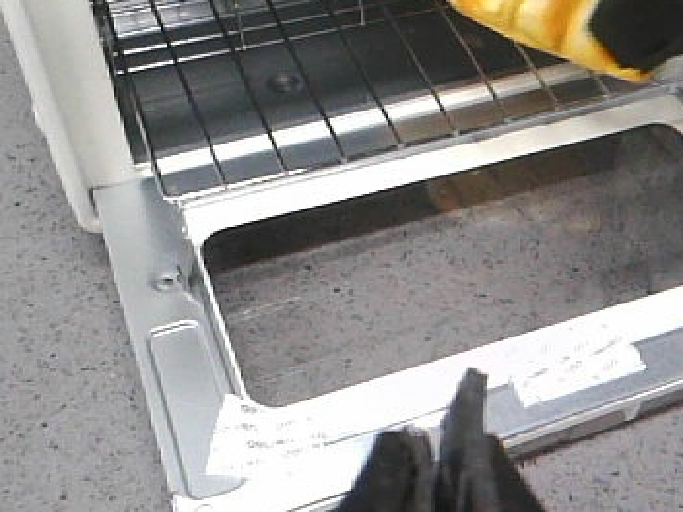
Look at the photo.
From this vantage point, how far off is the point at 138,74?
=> Approx. 439 mm.
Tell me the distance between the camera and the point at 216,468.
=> Approx. 317 mm.
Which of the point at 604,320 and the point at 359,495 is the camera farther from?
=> The point at 604,320.
